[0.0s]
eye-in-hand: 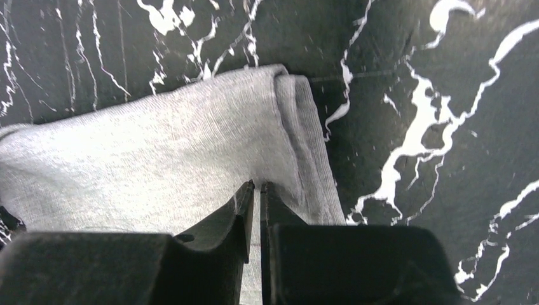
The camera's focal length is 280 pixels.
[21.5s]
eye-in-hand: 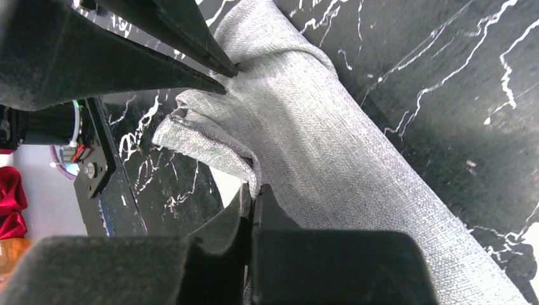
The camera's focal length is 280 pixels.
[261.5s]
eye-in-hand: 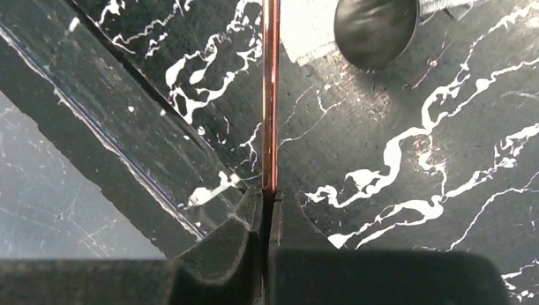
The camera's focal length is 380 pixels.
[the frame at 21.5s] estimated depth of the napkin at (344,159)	0.130 meters
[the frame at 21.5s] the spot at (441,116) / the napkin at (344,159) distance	0.045 meters
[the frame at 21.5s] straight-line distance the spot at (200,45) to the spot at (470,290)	0.148 meters
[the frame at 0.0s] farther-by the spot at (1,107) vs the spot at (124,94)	0.042 meters
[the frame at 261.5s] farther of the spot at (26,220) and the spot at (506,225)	the spot at (26,220)
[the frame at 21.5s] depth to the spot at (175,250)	0.033 meters
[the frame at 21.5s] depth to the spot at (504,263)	0.106 meters
